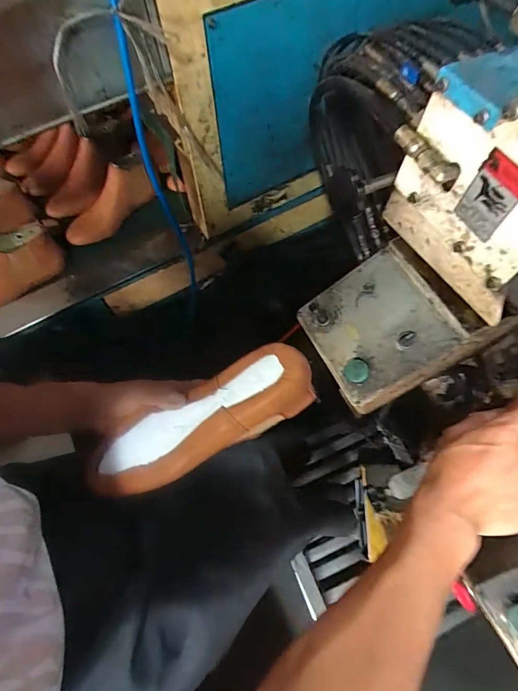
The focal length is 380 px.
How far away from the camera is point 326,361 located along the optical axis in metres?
0.735

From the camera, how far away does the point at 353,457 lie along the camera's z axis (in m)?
1.140

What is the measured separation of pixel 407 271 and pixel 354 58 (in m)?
0.337

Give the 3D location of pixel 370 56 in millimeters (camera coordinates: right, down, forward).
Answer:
(157, -406, 540)

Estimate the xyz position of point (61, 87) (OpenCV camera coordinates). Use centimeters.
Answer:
(-26.5, -34.6, 51.5)

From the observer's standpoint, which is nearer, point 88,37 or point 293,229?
point 88,37

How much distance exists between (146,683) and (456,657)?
91.6 centimetres

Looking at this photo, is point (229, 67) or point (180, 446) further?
point (229, 67)

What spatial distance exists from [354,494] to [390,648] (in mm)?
859

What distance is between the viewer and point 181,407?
1.459 feet

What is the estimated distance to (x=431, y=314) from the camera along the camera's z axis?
0.675 meters

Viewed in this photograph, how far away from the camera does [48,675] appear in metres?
0.309

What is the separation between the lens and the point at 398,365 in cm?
67.6

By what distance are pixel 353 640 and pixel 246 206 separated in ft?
2.611

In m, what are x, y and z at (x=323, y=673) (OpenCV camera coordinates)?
(0.043, 0.219, 0.256)

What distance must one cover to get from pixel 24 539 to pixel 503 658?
1221mm

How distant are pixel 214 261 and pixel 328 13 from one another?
535 millimetres

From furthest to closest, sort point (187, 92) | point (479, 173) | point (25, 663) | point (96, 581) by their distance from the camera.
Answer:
point (187, 92) > point (96, 581) > point (479, 173) > point (25, 663)

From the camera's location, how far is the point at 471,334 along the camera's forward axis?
64.3cm

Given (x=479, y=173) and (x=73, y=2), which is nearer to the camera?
(x=479, y=173)

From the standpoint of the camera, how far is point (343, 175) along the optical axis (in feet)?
3.055

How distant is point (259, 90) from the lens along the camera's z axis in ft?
2.292

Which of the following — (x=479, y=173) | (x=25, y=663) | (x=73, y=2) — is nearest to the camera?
(x=25, y=663)
